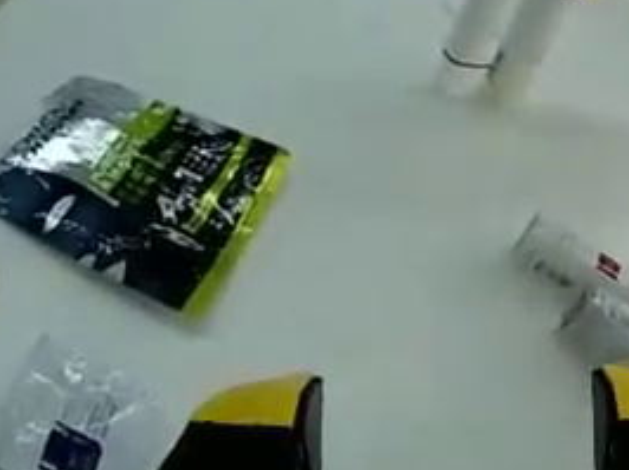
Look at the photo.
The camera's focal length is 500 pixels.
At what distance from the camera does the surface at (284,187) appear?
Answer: 27.8 centimeters
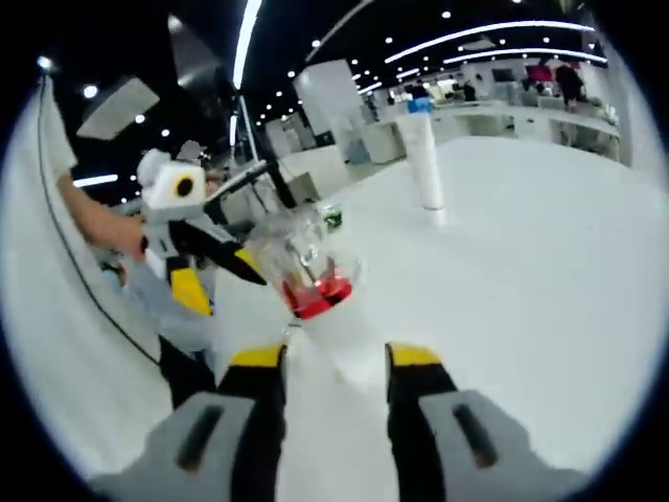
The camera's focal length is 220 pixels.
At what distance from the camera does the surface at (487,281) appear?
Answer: 20.7 centimeters
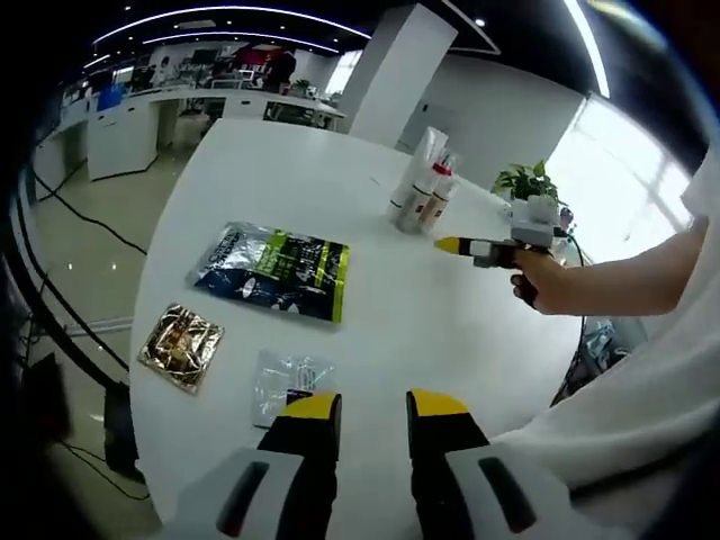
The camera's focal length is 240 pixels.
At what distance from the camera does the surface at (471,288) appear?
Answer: 37.1 centimeters
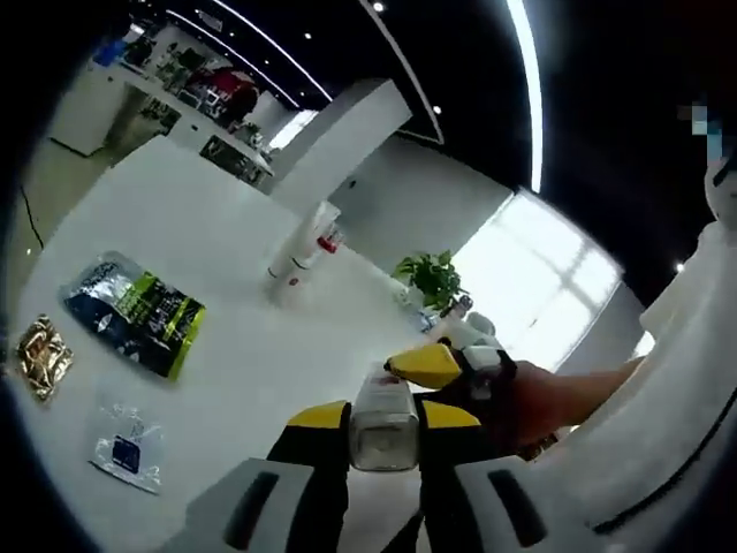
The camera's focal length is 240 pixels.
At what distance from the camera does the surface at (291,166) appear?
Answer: 237.0 centimeters
